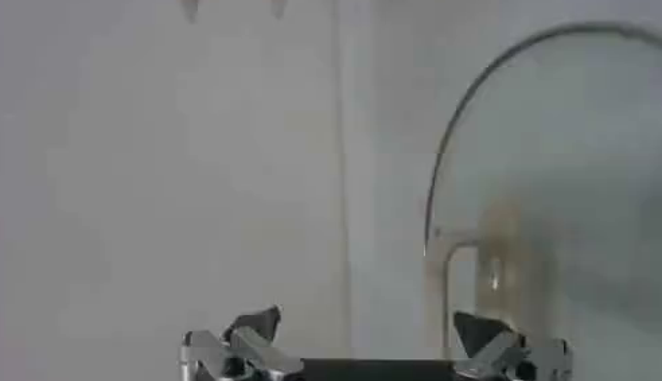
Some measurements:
The distance from the camera to the spot at column 548, row 162 comes out to 25 centimetres.
The photo places the spot at column 67, row 378 at a depth of 61 centimetres.
Measured from the camera, the closer of the spot at column 57, row 195 and the spot at column 474, row 108 is the spot at column 474, row 108.
The camera sees the spot at column 254, row 271 at a depth of 65 centimetres.
The Euclidean distance from the spot at column 548, row 162 to the spot at column 254, row 271 measures 49 centimetres.
Seen from the camera, of the spot at column 587, row 26 and the spot at column 34, row 183 the further one is the spot at column 34, row 183.
The distance separating the spot at column 57, row 195 and the spot at column 34, row 183 is roughly 3 centimetres.
